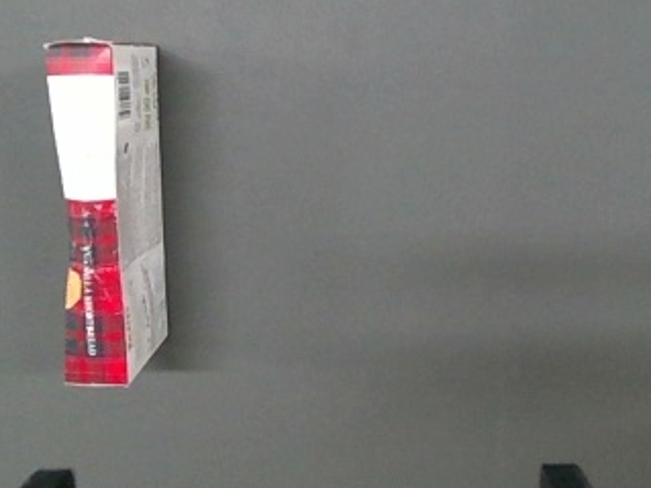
Query: At what distance from the camera does point (517, 448) appear?
Result: 0.589 meters.
Query: Please report the distance between the lens and point (207, 476).
Result: 0.599 meters.
Query: Checking: how far is point (443, 456) from my camera right now?
Result: 0.589 meters.
Query: What distance is point (445, 358) from the camera at?
Result: 0.572 meters.
Query: Tell which is farther away: point (5, 66) or point (94, 207).
Result: Point (5, 66).
Query: How long would a straight line from point (517, 448) to point (445, 358) be?
Result: 0.091 meters.
Query: Give me the depth of point (268, 5).
Result: 0.521 meters.
